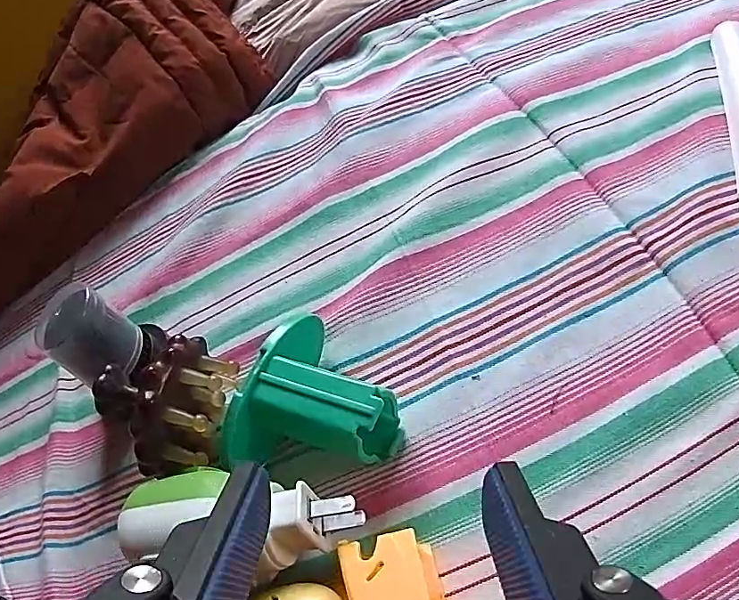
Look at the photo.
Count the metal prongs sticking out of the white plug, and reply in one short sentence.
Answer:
The white plug has two prongs.
Let me know the depth of the green flanged spool at <306, 401>. (in centimetres) Leave out the unit.
Answer:
19.2
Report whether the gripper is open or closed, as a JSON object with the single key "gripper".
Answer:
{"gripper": "open"}
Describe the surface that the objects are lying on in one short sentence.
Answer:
The objects are lying on a striped cloth in white, pink, green and other colours.
